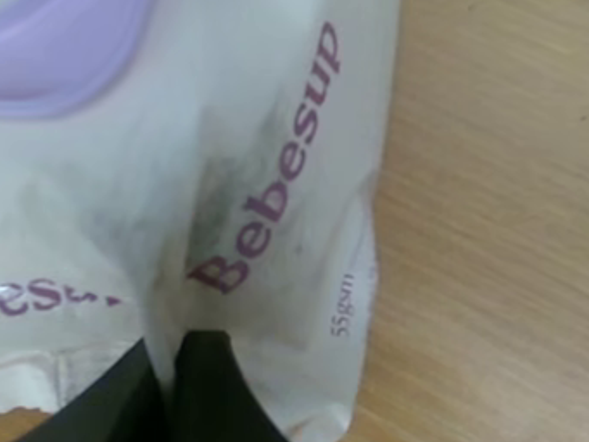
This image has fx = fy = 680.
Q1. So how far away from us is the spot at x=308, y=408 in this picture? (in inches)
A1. 5.6 inches.

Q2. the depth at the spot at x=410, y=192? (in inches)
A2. 6.5 inches.

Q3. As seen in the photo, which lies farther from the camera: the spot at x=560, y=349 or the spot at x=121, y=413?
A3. The spot at x=560, y=349.

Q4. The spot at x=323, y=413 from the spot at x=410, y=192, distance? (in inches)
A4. 2.2 inches.

